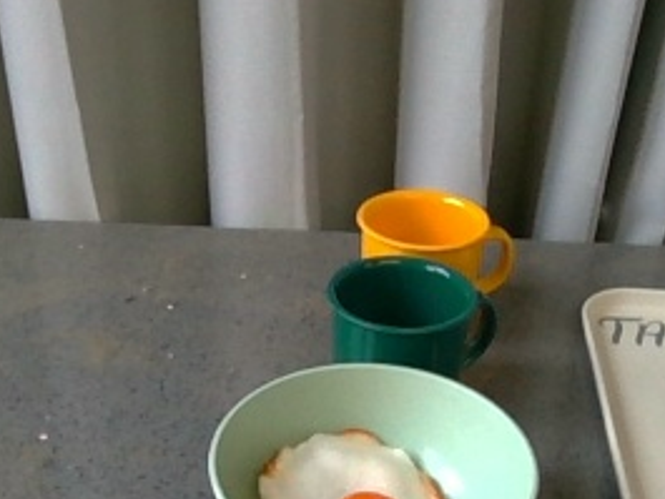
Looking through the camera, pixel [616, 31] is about 62.0 cm away.
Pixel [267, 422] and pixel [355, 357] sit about 7.2 cm from each other.
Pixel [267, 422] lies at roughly 42.6 cm from the camera.
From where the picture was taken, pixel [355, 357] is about 48.2 cm away.
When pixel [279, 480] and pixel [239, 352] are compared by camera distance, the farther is pixel [239, 352].
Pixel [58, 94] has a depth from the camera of 64.8 cm.
